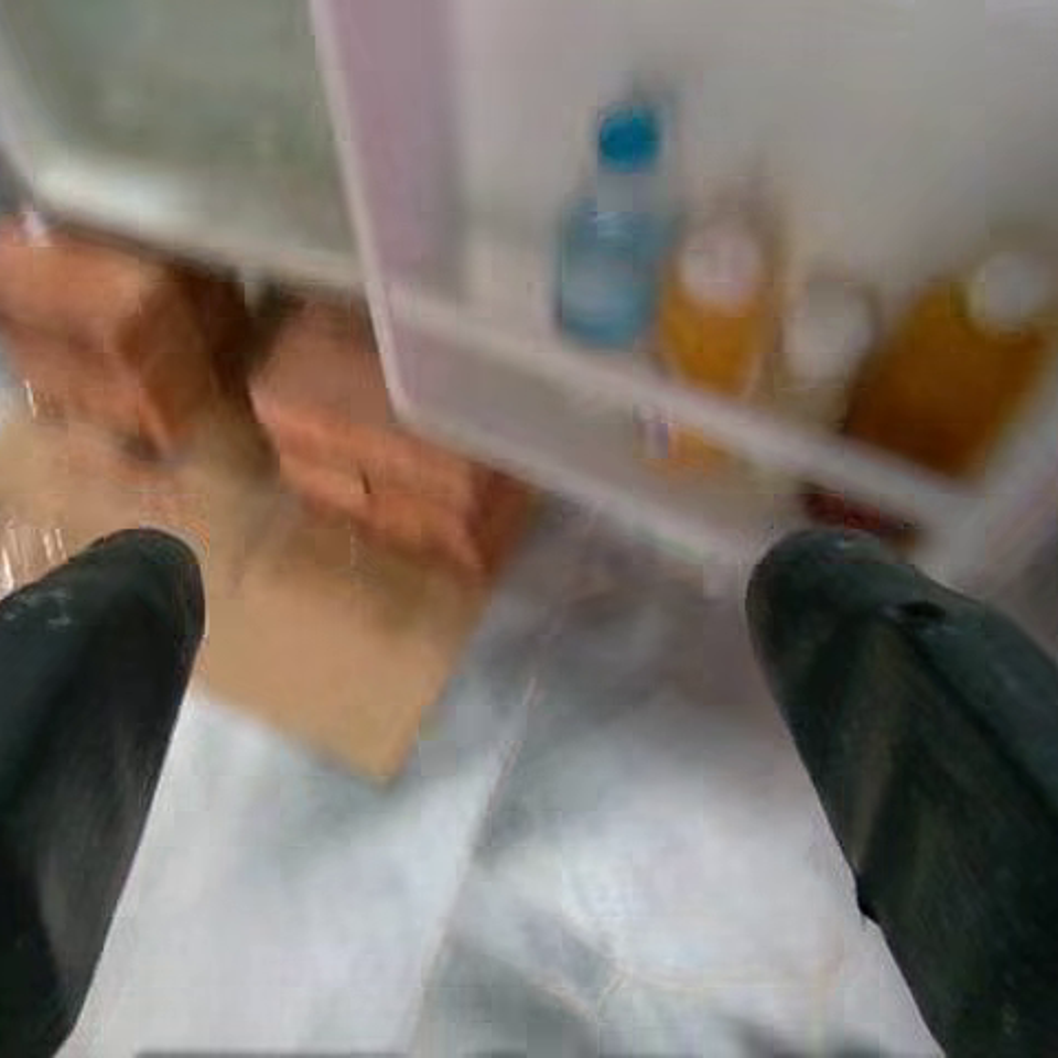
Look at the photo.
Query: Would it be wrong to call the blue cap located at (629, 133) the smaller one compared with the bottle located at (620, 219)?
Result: No.
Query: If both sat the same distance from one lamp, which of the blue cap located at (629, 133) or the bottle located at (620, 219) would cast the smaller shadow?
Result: The blue cap.
